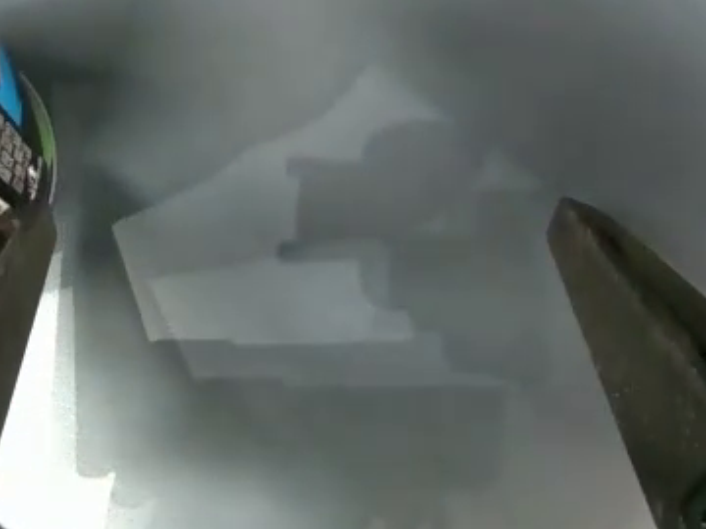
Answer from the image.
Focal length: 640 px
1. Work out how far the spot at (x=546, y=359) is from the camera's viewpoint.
approximately 0.165 m
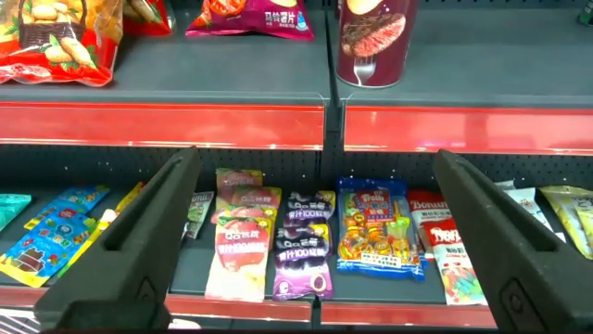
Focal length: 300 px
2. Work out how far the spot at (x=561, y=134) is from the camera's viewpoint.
approximately 0.259 m
